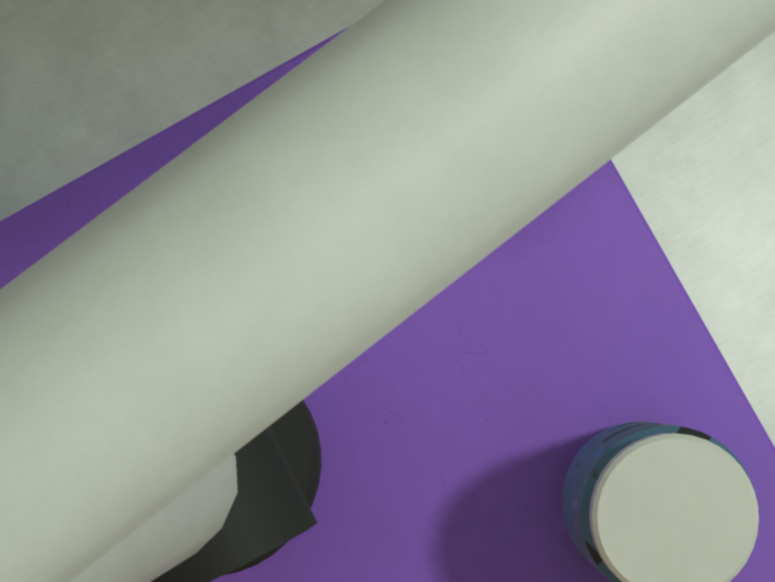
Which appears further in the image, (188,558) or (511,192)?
(188,558)

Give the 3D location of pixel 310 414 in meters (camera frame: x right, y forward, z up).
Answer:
(-0.036, 0.925, -0.059)

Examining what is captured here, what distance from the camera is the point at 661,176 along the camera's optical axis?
72.46 inches

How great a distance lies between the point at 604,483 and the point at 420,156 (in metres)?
0.42

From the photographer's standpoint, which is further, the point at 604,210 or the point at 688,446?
the point at 604,210

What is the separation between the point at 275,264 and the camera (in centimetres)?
41.7

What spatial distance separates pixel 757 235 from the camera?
1838mm

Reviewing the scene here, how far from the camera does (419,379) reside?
940 mm

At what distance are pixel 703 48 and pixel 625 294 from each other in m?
0.50

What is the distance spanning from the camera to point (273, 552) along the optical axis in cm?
90.5

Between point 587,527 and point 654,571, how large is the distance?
3.6 centimetres

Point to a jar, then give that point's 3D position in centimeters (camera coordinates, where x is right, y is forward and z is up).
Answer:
[660, 505], at (11.5, 81.7, -9.0)

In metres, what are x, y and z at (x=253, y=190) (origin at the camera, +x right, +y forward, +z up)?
(-0.029, 0.420, 0.022)

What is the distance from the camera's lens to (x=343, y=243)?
42.1 cm

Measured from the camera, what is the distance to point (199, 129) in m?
0.95

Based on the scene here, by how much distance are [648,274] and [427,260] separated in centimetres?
52.4

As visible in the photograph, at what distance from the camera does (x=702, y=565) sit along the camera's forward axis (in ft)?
2.68

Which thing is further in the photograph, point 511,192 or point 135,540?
point 135,540
